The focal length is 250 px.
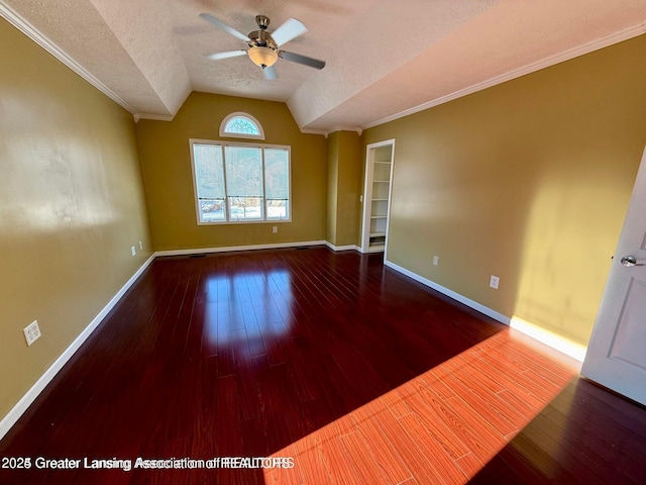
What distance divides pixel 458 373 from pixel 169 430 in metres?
1.97

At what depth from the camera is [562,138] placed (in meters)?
2.05

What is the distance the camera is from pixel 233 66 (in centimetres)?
329

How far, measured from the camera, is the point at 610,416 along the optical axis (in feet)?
5.18

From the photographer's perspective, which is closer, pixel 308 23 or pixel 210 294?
pixel 308 23

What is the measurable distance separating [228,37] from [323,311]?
3.10 meters

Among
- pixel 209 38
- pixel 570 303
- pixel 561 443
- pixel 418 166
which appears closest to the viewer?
pixel 561 443

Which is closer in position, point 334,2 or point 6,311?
point 6,311

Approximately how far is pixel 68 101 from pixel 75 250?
129 cm

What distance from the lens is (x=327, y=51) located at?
2838mm

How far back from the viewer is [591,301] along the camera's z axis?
1.97 metres

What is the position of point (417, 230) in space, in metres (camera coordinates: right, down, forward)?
(1.37, -0.17, 3.70)

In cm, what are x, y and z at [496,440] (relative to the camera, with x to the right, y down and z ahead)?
(97, 110, 142)

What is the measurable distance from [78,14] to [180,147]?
292 centimetres

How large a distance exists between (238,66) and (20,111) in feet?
7.68

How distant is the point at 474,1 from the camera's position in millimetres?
1555

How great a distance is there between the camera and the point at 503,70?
90.0 inches

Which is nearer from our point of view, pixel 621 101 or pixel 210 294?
pixel 621 101

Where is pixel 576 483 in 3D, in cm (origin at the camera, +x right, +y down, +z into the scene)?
(122, 115, 122)

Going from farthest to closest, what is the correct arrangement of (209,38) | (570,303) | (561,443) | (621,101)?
(209,38) → (570,303) → (621,101) → (561,443)

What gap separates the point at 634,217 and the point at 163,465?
3.06m

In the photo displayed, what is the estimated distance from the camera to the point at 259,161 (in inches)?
194

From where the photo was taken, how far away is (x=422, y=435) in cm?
145
